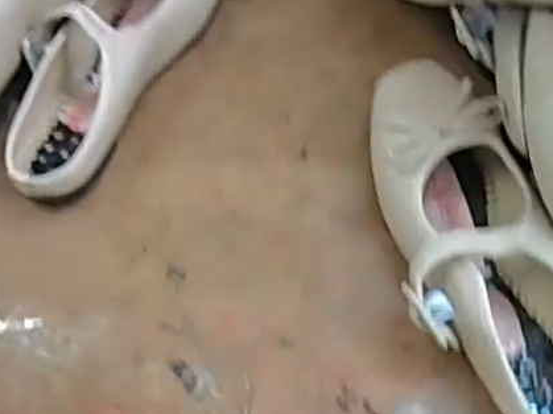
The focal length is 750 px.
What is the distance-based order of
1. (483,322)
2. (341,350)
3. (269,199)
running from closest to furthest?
(483,322) < (341,350) < (269,199)

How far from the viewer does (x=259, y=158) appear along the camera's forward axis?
0.501 m

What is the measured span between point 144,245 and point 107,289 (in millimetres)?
35

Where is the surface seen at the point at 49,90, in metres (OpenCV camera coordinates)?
(-0.155, -0.080, 0.515)

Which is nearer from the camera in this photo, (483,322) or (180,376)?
(483,322)

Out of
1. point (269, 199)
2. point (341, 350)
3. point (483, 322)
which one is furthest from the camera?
point (269, 199)

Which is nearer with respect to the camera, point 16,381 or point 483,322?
point 483,322

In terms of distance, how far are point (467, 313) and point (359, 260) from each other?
85 mm

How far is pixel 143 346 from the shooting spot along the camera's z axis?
1.470ft

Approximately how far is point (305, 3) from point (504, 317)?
27.5 centimetres

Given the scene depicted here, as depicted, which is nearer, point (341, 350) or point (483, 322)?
point (483, 322)

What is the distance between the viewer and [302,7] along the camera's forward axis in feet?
1.824

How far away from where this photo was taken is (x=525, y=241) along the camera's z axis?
40.0 cm

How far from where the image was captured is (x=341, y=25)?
542 millimetres

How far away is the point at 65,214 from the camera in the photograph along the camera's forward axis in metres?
0.498

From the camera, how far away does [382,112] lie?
0.473 meters

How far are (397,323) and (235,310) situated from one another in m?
0.097

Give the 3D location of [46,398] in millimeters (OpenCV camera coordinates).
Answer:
(-133, 111, 439)

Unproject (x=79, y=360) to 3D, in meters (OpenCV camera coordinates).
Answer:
(-0.116, 0.091, 0.448)

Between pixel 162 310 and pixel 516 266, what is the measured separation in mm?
212

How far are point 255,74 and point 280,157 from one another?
0.074m

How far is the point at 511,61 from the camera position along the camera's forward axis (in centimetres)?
43.0

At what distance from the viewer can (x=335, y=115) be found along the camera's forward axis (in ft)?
1.669
